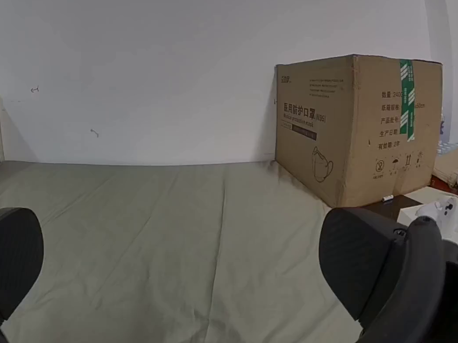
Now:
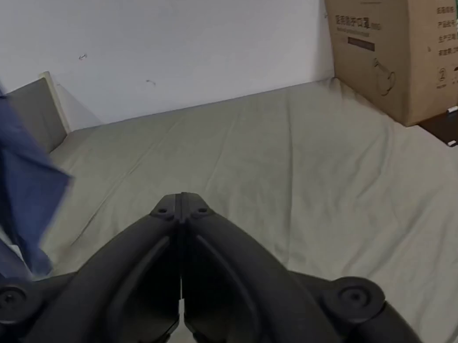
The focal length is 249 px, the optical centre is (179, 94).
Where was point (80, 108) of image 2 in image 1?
[20, 140]
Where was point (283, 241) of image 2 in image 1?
[203, 307]
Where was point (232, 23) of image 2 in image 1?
[185, 94]
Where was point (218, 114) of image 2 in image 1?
[154, 177]
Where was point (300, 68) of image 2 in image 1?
[242, 148]
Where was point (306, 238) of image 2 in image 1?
[227, 308]
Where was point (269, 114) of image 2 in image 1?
[205, 187]
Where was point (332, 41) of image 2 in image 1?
[277, 127]
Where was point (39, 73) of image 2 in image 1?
out of view
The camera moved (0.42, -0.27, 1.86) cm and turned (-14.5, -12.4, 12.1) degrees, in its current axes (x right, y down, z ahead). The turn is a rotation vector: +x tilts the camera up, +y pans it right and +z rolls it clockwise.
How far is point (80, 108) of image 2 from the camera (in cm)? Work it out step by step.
Match in image 1: (20, 140)
Lens distortion: too large to triangulate
Depth by eye ≈ 136.8 cm
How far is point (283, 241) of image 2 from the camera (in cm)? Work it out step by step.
Match in image 1: (203, 307)
Lens distortion: too large to triangulate
Depth by eye ≈ 38.3 cm
